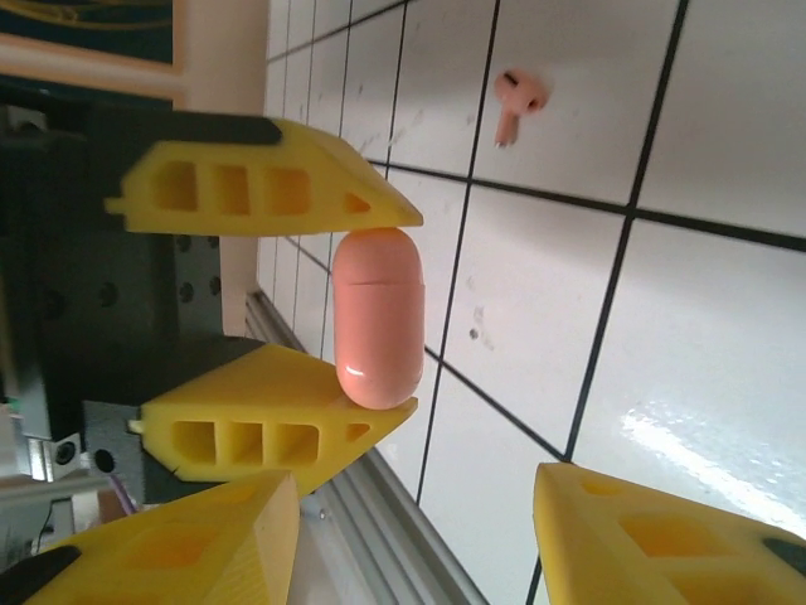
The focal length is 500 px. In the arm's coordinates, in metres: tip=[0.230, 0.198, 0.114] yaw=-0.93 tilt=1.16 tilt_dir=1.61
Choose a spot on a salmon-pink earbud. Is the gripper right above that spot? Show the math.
Salmon-pink earbud: at (522, 93)
Going straight down, the gripper lands at: (735, 435)
Error right in the image ≈ -0.065 m
Error up in the image ≈ 0.130 m
Image right, in the arm's axes = (cos(yaw), sin(yaw)) = (cos(-0.93), sin(-0.93)) = (0.598, -0.802)
Image up, in the arm's axes = (-sin(yaw), cos(yaw)) = (0.802, 0.598)
Move = error right × image right + error up × image up = -0.065 × (0.598, -0.802) + 0.130 × (0.802, 0.598) = (0.065, 0.130) m
New position = tip + move = (0.230, 0.198) + (0.065, 0.130) = (0.295, 0.328) m
Length of the move = √(0.065² + 0.130²) = 0.145 m
Lined up (within 0.02 m)? 0.145 ≥ 0.02, so no
